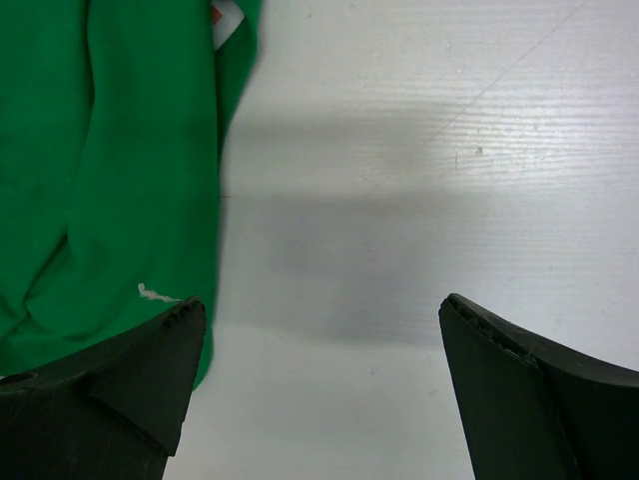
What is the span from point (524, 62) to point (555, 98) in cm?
2.4

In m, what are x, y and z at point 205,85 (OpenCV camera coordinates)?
(-0.068, -0.090, 0.224)

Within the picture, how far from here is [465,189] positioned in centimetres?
21.6

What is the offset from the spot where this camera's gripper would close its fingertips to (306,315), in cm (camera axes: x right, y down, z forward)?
(-1.0, 2.4, 10.6)

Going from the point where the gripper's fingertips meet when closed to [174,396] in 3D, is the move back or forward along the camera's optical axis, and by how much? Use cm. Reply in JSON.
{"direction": "back", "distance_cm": 3.2}

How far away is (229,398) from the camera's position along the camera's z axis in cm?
28.4

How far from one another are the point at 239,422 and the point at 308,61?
0.816 feet

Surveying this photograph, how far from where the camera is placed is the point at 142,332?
10.5 cm

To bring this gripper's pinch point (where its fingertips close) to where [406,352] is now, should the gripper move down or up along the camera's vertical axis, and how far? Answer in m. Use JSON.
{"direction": "down", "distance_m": 0.045}

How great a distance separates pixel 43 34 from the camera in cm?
23.6

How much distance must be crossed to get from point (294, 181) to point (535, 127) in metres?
0.134

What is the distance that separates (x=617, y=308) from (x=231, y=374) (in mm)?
243

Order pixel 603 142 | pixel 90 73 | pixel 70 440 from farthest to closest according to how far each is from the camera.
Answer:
pixel 90 73 > pixel 603 142 > pixel 70 440

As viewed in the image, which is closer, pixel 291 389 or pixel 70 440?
pixel 70 440

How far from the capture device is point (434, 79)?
0.677 ft

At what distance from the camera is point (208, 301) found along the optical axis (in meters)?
0.262

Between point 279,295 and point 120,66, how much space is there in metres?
0.169

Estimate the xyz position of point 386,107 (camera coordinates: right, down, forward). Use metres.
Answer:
(0.034, -0.074, 0.215)

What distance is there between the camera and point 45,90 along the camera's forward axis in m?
0.248

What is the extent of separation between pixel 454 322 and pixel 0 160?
1.039ft

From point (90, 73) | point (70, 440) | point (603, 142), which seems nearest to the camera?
point (70, 440)

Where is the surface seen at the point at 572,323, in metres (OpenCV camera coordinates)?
(0.140, 0.045, 0.219)

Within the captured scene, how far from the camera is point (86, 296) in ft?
0.916

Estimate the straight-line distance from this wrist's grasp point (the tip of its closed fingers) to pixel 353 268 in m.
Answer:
0.094

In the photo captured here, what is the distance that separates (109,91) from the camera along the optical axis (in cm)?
23.4

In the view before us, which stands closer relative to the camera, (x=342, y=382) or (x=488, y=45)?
(x=488, y=45)

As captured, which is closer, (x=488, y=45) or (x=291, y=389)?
(x=488, y=45)
